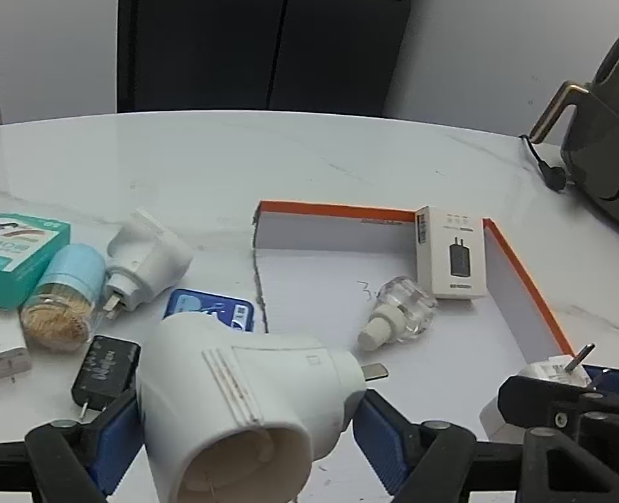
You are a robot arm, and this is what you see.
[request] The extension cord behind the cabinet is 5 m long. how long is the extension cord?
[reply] 5 m
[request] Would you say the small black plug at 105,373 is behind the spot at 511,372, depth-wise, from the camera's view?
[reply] no
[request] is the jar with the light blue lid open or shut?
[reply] It's shut, with the lid on.
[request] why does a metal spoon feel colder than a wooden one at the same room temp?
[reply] Metal conducts heat away from your hand faster than wood does.
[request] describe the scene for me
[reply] A gripper holds a white plug-in adapter over a pale marbled table with chargers, small boxes, a jar of toothpicks and a shallow open box with orange edges.
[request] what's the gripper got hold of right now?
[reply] It's holding a white plastic plug-in adapter with a round socket opening.
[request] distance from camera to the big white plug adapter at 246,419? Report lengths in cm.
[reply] about 10.2 cm
